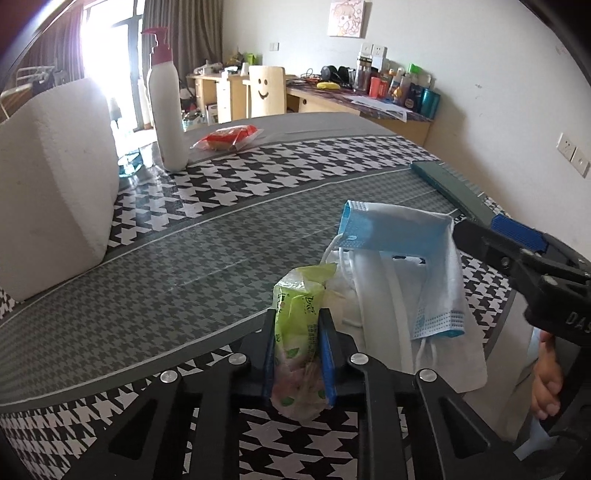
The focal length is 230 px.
Determine whether pixel column 318, row 322 or pixel column 465, row 282 is closer to the camera.
(1) pixel column 465, row 282
(2) pixel column 318, row 322
(2) pixel column 318, row 322
Could you check which is nearer to the camera, pixel column 178, row 343 or pixel column 345, row 344?
(1) pixel column 345, row 344
(2) pixel column 178, row 343
(1) pixel column 345, row 344
Tell which is farther away: pixel column 457, row 221 or pixel column 255, row 428.
(1) pixel column 255, row 428
(2) pixel column 457, row 221
(2) pixel column 457, row 221
For this image, determine the depth of pixel column 438, row 331.
(1) 115 millimetres
(2) 79 millimetres
(1) 115 millimetres
